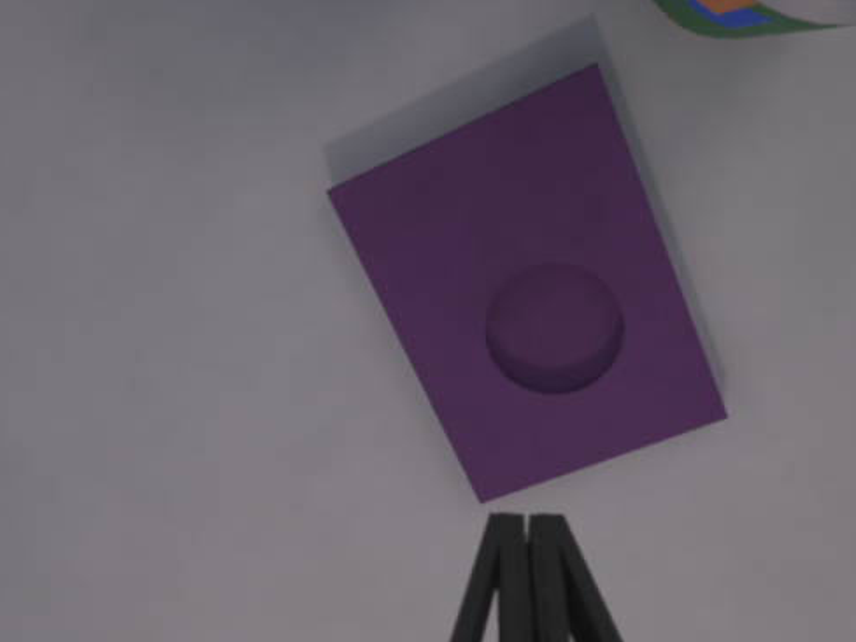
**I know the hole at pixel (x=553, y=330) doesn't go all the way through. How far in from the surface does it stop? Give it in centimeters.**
0.7

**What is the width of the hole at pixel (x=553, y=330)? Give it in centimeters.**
4.9

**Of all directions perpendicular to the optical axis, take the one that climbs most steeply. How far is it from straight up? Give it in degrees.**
71

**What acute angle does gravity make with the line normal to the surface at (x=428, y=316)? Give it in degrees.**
0

